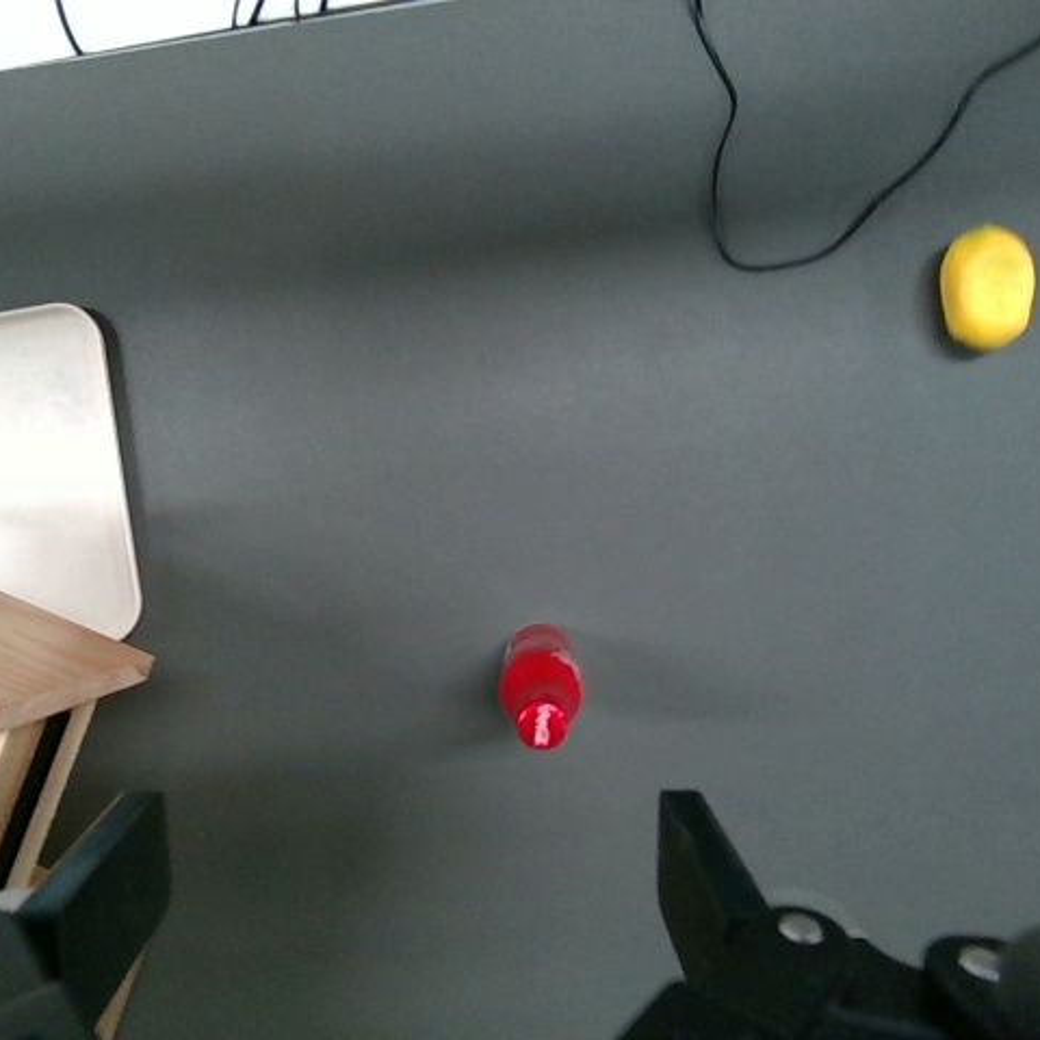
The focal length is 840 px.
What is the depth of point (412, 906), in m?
0.65
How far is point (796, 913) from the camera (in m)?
0.10
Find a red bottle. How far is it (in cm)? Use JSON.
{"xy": [540, 681], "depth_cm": 48.8}
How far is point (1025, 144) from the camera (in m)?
0.59
